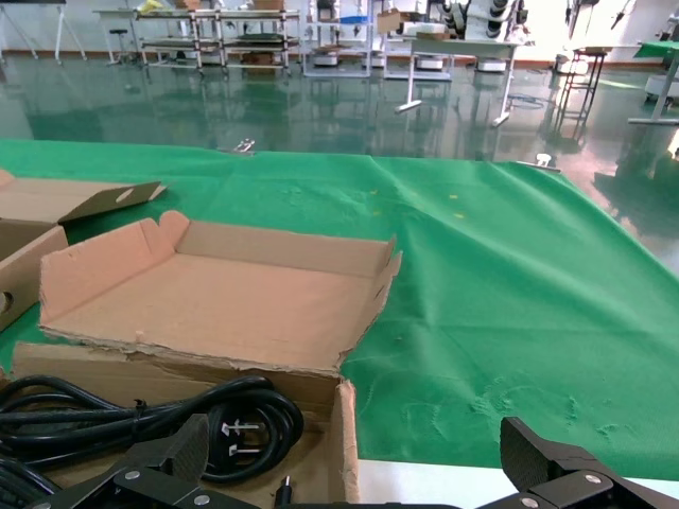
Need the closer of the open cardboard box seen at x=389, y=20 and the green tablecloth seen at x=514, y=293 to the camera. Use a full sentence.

Looking at the open cardboard box seen at x=389, y=20 and the green tablecloth seen at x=514, y=293, what sits nearer the lens is the green tablecloth.

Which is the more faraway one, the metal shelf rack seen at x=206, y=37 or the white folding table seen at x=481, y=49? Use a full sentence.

Comparing the white folding table seen at x=481, y=49 and the metal shelf rack seen at x=206, y=37, the more distant object is the metal shelf rack.

